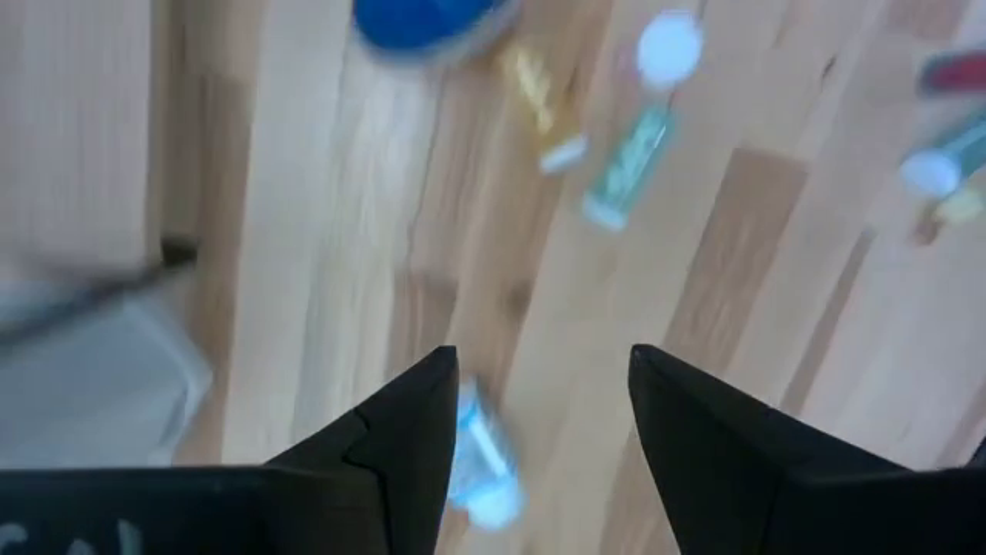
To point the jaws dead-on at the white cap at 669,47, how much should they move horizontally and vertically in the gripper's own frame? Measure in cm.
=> To center the white cap at 669,47 on the tool axis, the gripper moves 6.1 centimeters right and 7.7 centimeters up.
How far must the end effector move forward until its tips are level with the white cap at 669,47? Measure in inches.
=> Roughly 5.2 inches ahead of the tips.
